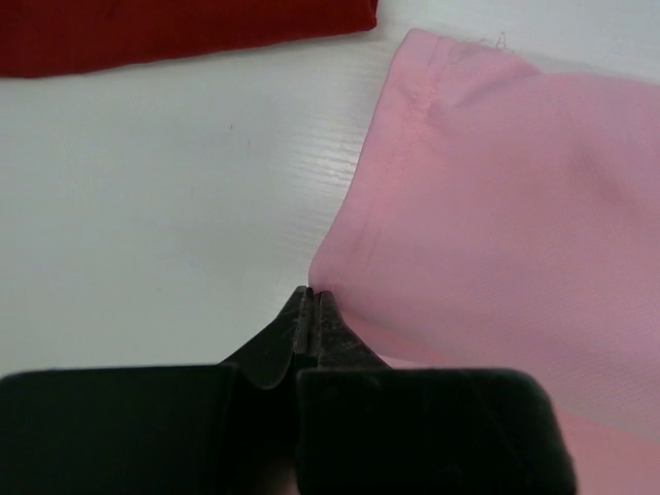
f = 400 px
> Distance of pixel <92, 106> from the lens?
Its depth is about 0.224 m.
> In this photo, does pixel <51, 155> lie less than 0.52 m from the point the shot was taken from?
yes
> Range to pixel <104, 315>?
It's about 0.244 m away.
> What's the camera depth reading for pixel <149, 91>?
Around 0.214 m.
